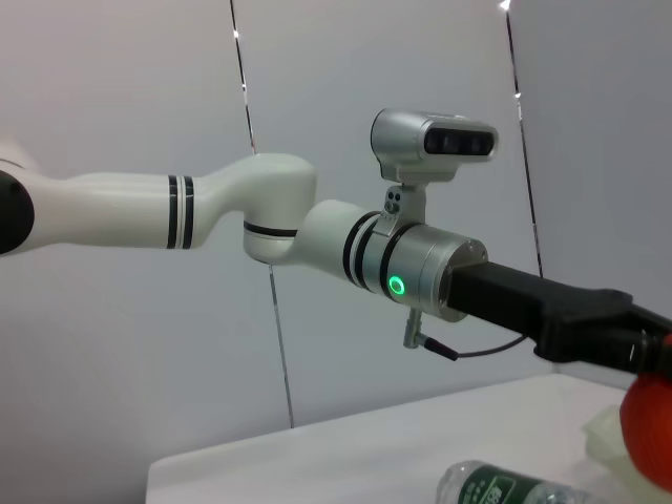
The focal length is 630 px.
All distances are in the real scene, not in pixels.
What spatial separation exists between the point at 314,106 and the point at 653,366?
2.054 ft

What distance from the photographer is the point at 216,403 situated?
86.2 cm

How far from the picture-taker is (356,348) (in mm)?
909

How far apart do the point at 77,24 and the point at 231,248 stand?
1.141ft

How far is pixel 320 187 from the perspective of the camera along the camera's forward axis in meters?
0.900

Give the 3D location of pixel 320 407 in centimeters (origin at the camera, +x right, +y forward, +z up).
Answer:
(-3.1, 89.7, -21.8)

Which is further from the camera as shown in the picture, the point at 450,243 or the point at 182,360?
the point at 182,360

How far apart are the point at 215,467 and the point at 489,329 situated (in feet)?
1.450

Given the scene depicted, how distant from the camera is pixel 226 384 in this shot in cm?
86.6

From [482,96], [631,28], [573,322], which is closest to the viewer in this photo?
[573,322]

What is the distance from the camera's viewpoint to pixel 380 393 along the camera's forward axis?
36.01 inches

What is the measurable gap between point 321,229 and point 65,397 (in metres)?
0.483

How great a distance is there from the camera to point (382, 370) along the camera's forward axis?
916 mm

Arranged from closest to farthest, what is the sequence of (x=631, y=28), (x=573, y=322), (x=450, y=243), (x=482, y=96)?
(x=573, y=322) < (x=450, y=243) < (x=631, y=28) < (x=482, y=96)

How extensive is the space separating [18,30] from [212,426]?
0.568 metres

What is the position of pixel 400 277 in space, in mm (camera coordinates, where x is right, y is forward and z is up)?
(43, 475, -18)

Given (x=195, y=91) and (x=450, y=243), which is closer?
(x=450, y=243)

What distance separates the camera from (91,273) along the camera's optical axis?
2.707ft

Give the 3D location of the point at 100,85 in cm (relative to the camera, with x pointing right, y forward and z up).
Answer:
(-31.5, 83.4, 21.8)

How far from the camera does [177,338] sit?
2.792 feet

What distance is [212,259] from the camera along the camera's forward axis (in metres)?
0.864

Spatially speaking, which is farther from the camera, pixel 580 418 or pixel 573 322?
pixel 580 418

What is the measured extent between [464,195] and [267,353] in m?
0.368
